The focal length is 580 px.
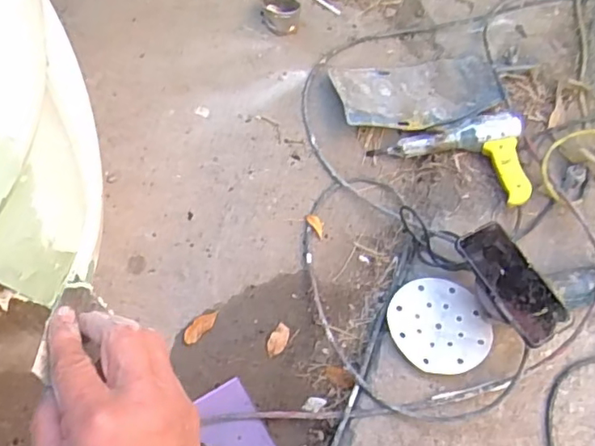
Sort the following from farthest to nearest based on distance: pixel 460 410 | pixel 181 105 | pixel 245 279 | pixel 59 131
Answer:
pixel 181 105 → pixel 245 279 → pixel 460 410 → pixel 59 131

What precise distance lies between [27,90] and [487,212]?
2.451 feet

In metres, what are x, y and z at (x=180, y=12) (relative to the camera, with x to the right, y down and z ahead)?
(-0.214, -0.385, 1.055)

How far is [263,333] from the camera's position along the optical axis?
2.719 feet

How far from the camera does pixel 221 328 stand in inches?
32.49

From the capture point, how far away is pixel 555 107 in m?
1.01

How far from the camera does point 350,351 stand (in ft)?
2.71

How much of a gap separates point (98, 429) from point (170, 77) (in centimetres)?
77.7

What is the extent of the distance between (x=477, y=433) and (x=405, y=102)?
54.8 centimetres

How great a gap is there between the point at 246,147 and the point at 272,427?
440 millimetres

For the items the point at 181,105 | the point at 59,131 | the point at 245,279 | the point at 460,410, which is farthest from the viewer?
the point at 181,105

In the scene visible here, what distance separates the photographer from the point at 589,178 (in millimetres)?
948

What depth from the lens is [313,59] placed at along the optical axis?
104.9 centimetres

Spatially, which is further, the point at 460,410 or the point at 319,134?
the point at 319,134

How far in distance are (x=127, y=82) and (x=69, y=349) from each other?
701 mm

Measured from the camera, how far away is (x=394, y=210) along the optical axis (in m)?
0.94

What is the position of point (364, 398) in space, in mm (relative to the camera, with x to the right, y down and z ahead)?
(88, 232, 761)

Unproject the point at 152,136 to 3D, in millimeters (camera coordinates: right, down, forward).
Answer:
(-237, -142, 944)

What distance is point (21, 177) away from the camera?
317mm

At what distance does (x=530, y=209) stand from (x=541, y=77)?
0.28 m

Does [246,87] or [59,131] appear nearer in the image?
[59,131]

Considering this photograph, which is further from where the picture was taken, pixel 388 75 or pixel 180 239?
pixel 388 75

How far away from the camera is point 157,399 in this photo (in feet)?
1.14
